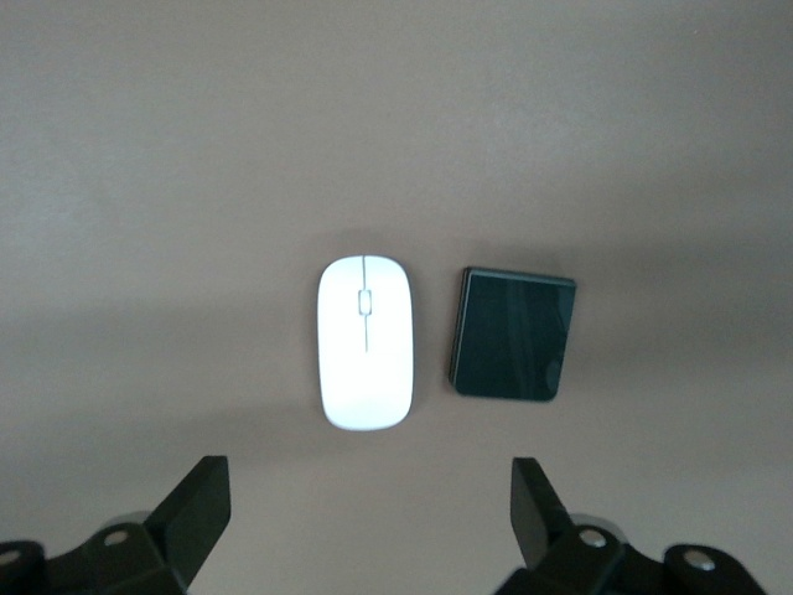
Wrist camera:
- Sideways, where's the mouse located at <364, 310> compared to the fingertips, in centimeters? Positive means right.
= -1.1
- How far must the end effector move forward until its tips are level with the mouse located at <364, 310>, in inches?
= 5.0
